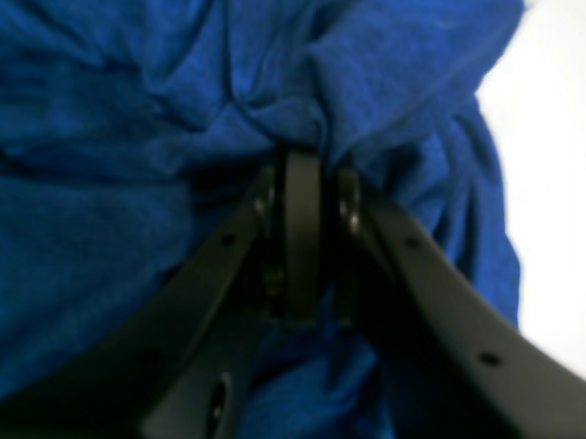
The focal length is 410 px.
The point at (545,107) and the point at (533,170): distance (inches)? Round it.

~1 inch

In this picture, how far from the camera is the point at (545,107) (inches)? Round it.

6 inches or so.

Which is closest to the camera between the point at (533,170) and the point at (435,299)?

The point at (435,299).

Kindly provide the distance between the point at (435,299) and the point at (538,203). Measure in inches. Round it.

Around 5 inches.

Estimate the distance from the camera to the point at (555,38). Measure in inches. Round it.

Its depth is about 6 inches.

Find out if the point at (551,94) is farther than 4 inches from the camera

Yes

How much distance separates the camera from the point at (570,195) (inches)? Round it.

The point at (570,195) sits about 6 inches away.

